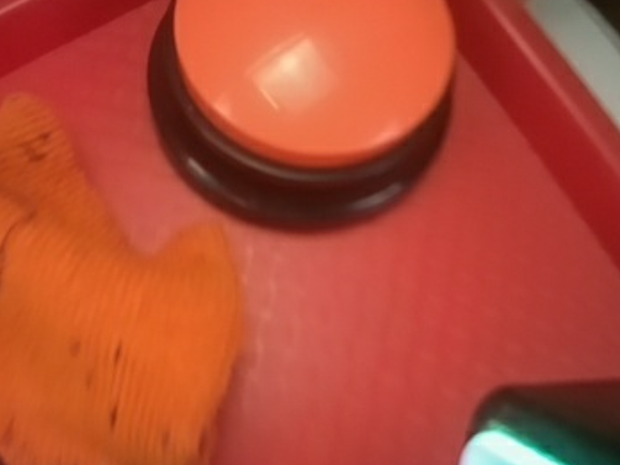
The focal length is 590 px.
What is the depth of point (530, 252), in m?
0.170
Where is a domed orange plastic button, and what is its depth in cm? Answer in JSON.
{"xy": [312, 32], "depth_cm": 14.3}
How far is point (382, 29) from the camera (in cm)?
14.5
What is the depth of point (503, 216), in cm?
17.2
